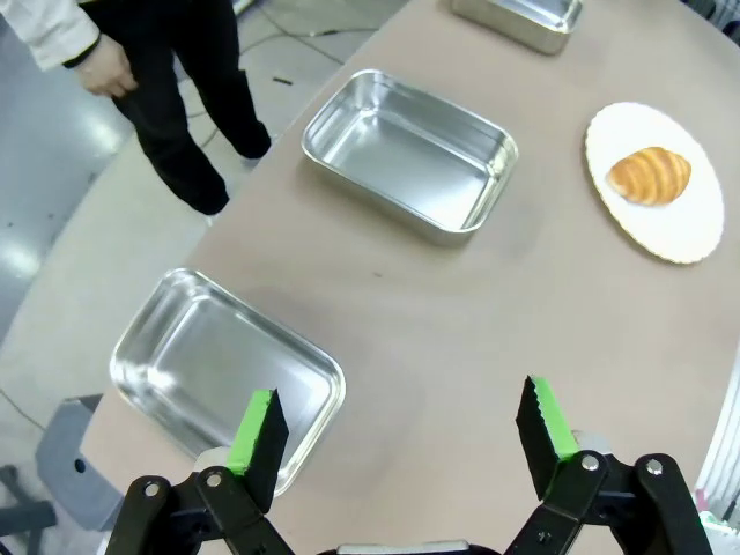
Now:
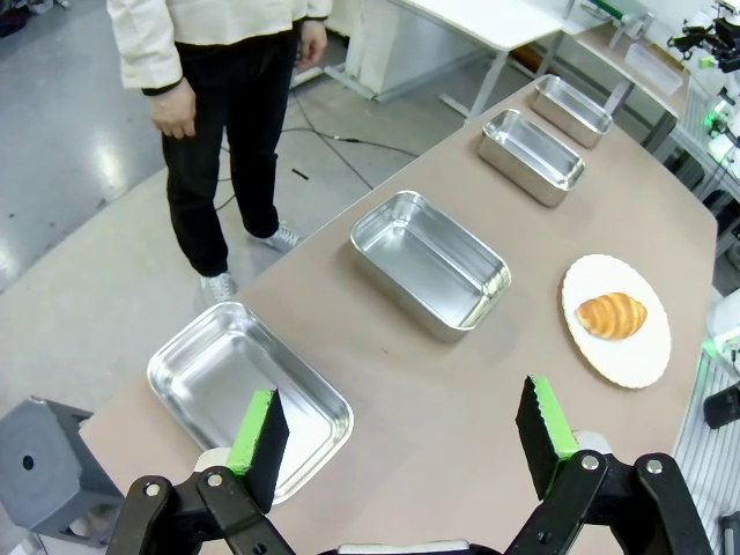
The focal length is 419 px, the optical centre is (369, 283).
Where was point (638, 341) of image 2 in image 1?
[686, 205]
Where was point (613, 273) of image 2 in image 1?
[643, 123]
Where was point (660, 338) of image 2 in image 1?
[711, 195]
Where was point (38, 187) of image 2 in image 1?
[27, 186]
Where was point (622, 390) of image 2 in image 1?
[675, 266]
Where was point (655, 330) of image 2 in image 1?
[702, 189]
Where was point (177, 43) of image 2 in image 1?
[82, 4]
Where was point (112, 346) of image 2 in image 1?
hidden
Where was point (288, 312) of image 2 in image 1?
[255, 256]
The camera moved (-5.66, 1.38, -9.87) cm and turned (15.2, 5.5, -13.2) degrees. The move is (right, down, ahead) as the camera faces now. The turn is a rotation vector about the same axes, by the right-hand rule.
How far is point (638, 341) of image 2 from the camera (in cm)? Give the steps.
Same point in image 1: (686, 205)
Lens distortion: too large to triangulate
Depth by eye ≈ 54.9 cm
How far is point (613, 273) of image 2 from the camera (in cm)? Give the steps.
Same point in image 1: (643, 123)
Lens distortion: too large to triangulate
Depth by eye ≈ 60.3 cm
